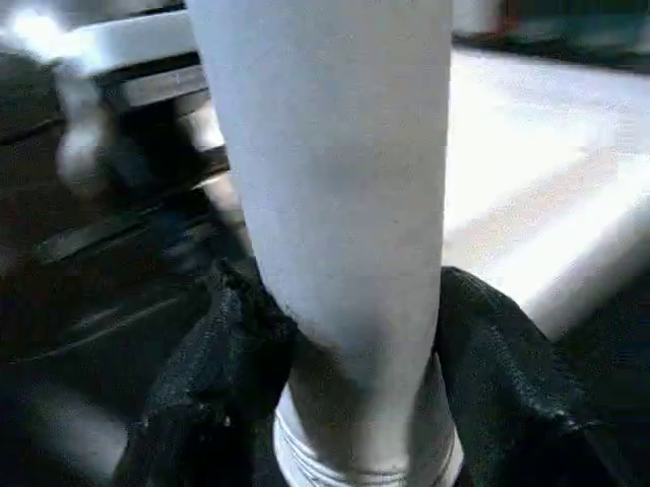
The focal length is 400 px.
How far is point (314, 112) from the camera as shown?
0.055 m

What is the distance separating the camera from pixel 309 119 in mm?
55
